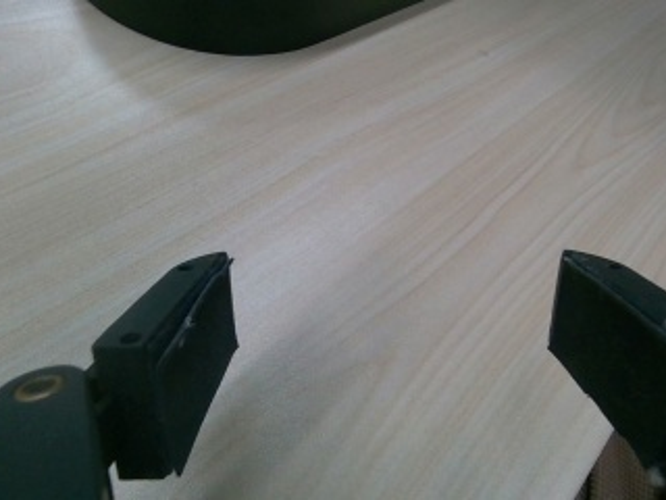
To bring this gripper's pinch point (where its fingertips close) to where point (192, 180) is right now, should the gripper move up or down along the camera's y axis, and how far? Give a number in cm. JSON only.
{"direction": "up", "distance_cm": 3.3}

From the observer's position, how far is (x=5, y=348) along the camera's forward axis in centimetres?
12.8

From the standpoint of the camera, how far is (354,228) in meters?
0.171

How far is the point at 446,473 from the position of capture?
0.441 ft

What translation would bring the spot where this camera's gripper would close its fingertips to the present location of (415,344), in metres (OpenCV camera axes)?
(0.014, 0.025, 0.040)

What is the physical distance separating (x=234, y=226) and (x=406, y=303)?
2.63 inches

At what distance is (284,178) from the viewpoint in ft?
0.575

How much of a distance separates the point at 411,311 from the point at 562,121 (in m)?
0.144

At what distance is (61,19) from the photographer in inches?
7.56

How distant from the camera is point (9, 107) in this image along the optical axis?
16.7 cm

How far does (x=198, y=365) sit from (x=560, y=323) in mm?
73

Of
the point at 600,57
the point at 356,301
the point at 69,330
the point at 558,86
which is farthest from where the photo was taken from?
the point at 600,57

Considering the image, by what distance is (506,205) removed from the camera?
19.2 centimetres

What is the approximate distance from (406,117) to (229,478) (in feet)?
0.524

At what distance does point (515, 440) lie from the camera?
143 mm

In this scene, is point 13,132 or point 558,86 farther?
point 558,86

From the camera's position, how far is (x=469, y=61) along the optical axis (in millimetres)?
236

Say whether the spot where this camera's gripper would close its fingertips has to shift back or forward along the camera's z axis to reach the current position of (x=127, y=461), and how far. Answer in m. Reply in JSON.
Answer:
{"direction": "back", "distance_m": 0.043}

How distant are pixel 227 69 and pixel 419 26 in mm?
111

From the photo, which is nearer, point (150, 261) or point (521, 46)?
point (150, 261)

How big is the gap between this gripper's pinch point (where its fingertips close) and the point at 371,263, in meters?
0.052

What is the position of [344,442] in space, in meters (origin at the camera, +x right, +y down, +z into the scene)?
(0.004, 0.057, 0.133)

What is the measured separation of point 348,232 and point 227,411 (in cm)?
7.5

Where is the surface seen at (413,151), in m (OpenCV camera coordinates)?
(0.035, -0.043, 0.196)

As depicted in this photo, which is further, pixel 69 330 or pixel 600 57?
pixel 600 57

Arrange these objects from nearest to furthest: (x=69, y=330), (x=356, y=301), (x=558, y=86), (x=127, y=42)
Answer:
(x=69, y=330) → (x=356, y=301) → (x=127, y=42) → (x=558, y=86)

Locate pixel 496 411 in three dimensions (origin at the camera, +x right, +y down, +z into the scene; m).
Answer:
(0.054, 0.053, 0.147)
